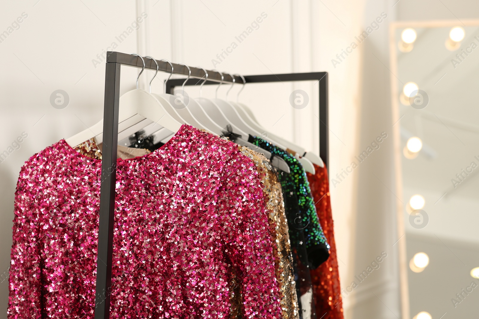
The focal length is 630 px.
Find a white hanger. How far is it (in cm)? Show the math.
Position in the image: (131, 110)
Opposite edges: (66, 139), (160, 103)
Apparent size = √((160 − 66)² + (139 − 103)²) = 101 px
Actual size ≈ 26.6 cm
Distance = focal length × actual size / apparent size = 630 × 26.6 / 101 = 165.9 cm
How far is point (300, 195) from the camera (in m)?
1.90
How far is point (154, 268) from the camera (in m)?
1.64
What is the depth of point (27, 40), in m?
1.81
